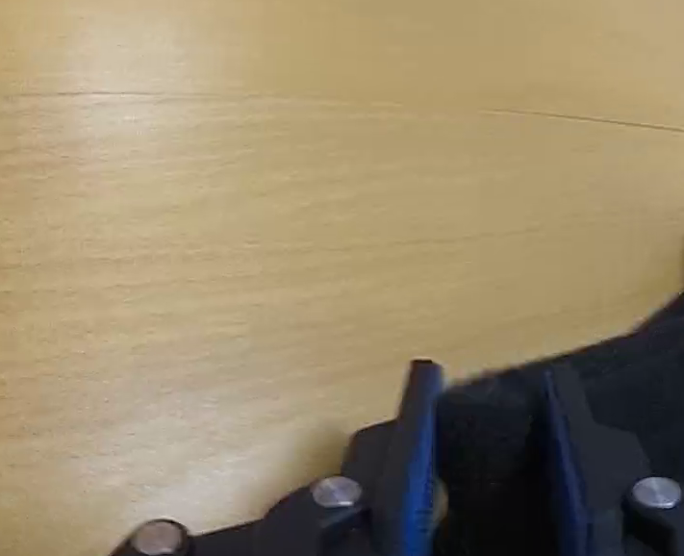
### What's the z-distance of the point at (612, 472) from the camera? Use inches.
The camera is 2.9 inches from the point at (612, 472).

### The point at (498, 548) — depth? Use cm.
10.7 centimetres, roughly.

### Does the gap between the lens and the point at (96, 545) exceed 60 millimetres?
yep

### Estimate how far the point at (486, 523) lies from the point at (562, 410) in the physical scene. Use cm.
That's roughly 3.1 centimetres.

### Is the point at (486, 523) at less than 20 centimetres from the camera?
yep

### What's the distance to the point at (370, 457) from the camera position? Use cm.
Depth: 9.1 centimetres.

